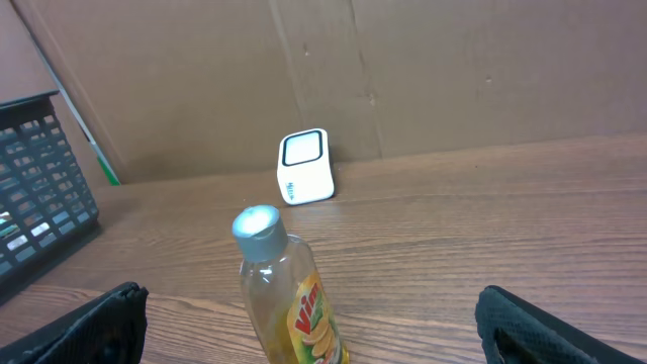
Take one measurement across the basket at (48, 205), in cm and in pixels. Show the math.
Real span ≈ 30.9 cm
Edge pixels: (49, 92), (49, 264)
Span in the image = 264 - 92 = 172 px
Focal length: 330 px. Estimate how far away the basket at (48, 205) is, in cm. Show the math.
Depth = focal length * real span / span in the image = 330 * 30.9 / 172 = 59.3 cm
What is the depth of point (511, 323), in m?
0.08
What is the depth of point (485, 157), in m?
0.53
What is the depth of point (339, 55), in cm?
57.7
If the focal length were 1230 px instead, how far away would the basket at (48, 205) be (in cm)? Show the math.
Depth = focal length * real span / span in the image = 1230 * 30.9 / 172 = 221.0 cm
